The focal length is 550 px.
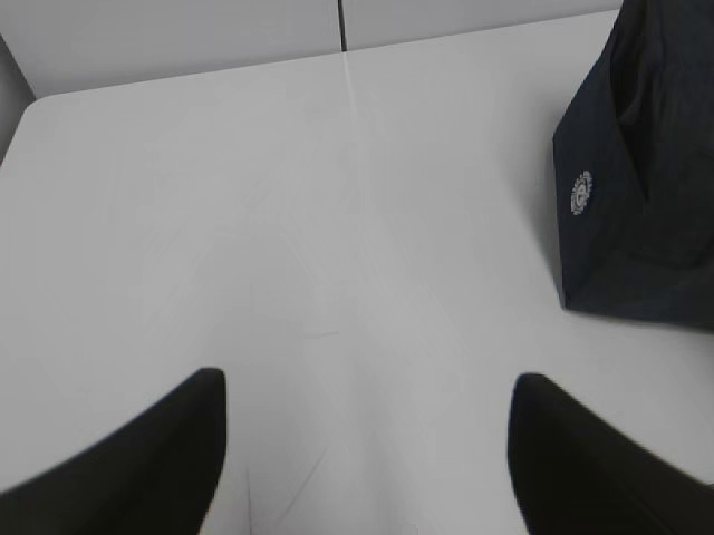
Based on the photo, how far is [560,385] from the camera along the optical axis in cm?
35.8

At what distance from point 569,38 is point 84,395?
0.616 metres

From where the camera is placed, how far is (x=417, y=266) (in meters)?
0.433

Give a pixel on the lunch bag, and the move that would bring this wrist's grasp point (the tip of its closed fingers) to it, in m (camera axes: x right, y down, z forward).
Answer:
(640, 190), offset (0.146, -0.067, 0.171)

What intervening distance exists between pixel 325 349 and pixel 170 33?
0.440m

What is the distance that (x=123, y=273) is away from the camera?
45.0 centimetres

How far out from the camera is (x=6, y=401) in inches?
14.97

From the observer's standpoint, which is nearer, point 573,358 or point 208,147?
point 573,358

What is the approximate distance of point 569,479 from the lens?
9.1 cm

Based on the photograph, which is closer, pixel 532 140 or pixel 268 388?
pixel 268 388

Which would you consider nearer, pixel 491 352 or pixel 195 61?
pixel 491 352

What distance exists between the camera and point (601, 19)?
0.670 m

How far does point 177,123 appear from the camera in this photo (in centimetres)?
58.8

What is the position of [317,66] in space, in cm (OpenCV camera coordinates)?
(-4.7, -21.5, 64.6)

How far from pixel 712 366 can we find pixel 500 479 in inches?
6.42

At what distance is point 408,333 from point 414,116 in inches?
10.42

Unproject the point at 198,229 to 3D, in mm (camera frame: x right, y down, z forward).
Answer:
(-139, -18, 479)

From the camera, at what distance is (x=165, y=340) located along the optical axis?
0.403 m
